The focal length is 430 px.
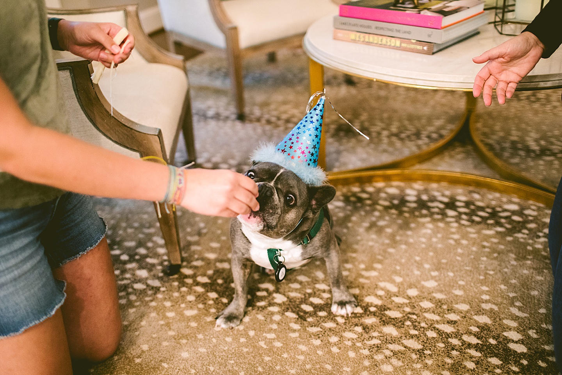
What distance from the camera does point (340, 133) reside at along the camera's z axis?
246 centimetres

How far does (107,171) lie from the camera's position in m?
0.68

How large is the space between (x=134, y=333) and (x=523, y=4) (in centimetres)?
183

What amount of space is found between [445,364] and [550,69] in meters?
0.91

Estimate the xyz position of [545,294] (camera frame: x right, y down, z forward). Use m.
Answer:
(0.85, 0.34, 1.38)

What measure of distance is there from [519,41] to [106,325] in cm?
136

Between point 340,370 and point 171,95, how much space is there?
1.15 meters

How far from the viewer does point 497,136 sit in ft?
7.62

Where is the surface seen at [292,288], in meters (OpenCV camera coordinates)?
(0.04, 0.35, 1.47)

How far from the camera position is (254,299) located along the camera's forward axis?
1.44 metres

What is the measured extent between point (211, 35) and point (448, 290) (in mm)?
1949

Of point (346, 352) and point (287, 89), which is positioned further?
point (287, 89)

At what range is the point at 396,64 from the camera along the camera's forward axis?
139cm

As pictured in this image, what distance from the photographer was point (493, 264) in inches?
59.7

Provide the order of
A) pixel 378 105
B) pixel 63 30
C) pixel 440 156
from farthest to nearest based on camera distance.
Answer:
pixel 378 105
pixel 440 156
pixel 63 30

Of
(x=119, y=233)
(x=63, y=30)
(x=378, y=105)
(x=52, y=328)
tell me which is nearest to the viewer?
(x=52, y=328)

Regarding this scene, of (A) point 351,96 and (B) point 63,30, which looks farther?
(A) point 351,96

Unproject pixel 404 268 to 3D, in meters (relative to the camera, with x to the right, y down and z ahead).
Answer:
(0.44, 0.29, 1.52)

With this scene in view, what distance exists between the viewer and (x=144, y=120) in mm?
1438

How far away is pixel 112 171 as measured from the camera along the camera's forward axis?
2.25 feet

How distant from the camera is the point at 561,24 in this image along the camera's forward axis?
1119 mm

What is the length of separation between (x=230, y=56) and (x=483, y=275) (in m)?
1.79

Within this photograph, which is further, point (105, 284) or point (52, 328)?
point (105, 284)
